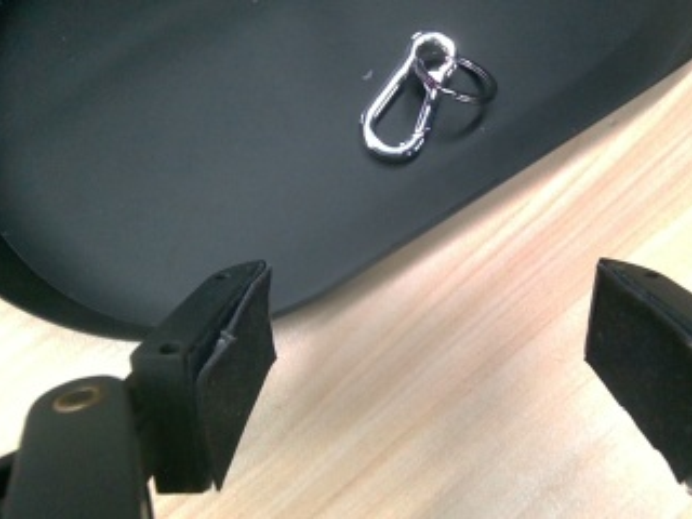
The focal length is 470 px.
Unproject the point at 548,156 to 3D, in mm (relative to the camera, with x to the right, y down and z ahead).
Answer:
(75, -38, 169)

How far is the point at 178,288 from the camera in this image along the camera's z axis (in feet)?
0.532

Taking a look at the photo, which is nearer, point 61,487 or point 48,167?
point 61,487

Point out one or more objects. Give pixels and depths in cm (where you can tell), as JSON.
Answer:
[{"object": "key ring", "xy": [463, 76]}, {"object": "silver carabiner clip", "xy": [409, 107], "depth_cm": 16.8}]

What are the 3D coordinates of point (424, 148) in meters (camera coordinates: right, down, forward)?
(0.029, -0.040, 0.167)

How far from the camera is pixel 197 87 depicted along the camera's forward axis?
0.168 metres

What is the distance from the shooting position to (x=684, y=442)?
2.70 inches

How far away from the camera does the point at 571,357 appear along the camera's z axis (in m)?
0.163

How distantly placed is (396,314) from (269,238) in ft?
0.168

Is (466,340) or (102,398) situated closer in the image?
(102,398)

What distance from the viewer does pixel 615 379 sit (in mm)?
87

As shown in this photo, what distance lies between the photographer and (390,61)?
169 millimetres

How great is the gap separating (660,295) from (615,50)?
0.137 metres

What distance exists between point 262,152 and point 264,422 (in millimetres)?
92

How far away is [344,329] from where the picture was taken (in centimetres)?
16.2

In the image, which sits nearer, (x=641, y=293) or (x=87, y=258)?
(x=641, y=293)

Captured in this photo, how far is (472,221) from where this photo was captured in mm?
166
